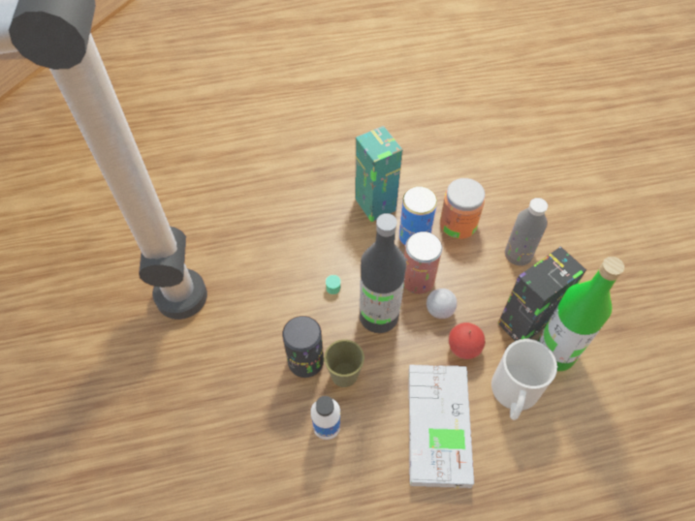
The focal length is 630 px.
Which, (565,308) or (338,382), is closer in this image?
(565,308)

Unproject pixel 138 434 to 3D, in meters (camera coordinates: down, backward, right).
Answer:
(0.296, -1.078, -0.356)

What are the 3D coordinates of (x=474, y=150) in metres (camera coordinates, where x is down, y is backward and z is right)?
(-0.248, -1.423, 0.286)

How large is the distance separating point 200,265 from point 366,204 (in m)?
0.357

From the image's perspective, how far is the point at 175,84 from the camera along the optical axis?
1539 mm

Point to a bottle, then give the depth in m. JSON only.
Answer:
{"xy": [526, 233], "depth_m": 1.169}

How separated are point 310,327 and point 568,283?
431 millimetres

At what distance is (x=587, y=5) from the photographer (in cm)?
170.3

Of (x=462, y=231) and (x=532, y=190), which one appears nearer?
(x=462, y=231)

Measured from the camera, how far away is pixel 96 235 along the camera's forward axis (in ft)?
4.264

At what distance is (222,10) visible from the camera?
1.692 metres

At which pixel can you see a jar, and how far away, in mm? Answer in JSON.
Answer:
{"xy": [461, 208], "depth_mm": 1209}

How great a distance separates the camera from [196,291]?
1.187 metres

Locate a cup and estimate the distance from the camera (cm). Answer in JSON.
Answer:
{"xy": [344, 361], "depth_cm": 113.8}

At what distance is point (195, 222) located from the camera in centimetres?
131.8

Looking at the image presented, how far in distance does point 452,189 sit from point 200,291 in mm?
519

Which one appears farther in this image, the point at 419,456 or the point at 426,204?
the point at 426,204

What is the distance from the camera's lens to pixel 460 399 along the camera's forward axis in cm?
108.0

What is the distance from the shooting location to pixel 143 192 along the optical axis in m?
0.923

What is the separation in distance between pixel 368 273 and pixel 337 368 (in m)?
0.214
